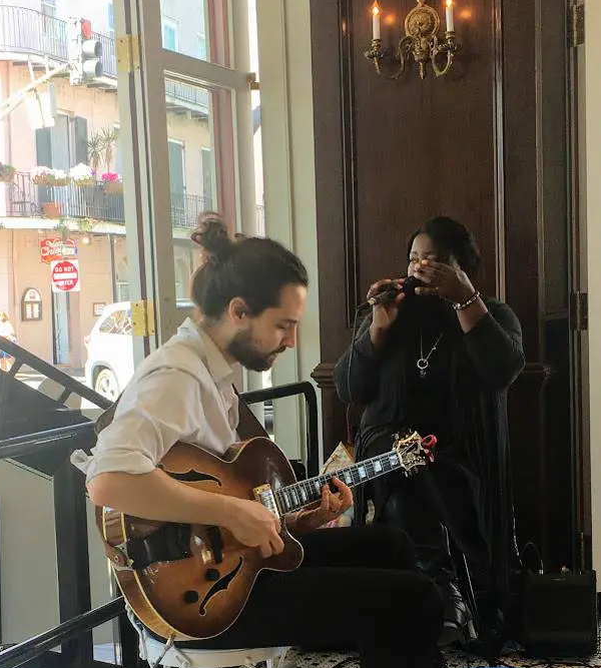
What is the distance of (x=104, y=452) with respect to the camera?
149 cm

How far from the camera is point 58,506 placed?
6.73ft

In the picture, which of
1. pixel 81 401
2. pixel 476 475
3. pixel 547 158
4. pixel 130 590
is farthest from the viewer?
pixel 81 401

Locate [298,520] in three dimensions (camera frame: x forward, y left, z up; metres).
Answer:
(1.89, 0.00, -0.38)

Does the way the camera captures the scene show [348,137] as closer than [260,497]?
No

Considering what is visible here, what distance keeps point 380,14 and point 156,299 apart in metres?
1.19

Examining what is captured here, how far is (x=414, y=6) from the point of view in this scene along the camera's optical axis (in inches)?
118

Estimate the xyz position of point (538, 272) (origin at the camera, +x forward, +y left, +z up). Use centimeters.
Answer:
(294, -76, 19)

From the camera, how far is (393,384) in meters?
2.56

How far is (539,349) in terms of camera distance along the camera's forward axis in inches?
116

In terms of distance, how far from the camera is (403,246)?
10.1 feet

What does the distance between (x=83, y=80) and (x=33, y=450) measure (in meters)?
1.57

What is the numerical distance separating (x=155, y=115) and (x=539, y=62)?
3.97 feet

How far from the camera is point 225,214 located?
135 inches

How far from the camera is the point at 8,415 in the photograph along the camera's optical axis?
7.76ft

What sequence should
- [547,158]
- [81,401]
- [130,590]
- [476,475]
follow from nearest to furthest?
[130,590]
[476,475]
[547,158]
[81,401]

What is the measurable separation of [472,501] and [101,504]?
1313mm

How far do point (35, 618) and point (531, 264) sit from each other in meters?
2.03

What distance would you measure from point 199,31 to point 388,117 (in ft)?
2.55

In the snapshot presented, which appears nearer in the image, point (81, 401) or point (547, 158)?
point (547, 158)

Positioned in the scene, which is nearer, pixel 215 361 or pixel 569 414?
pixel 215 361

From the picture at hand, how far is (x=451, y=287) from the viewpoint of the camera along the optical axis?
2466mm

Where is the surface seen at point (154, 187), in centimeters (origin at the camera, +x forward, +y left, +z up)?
(284, 45, 45)
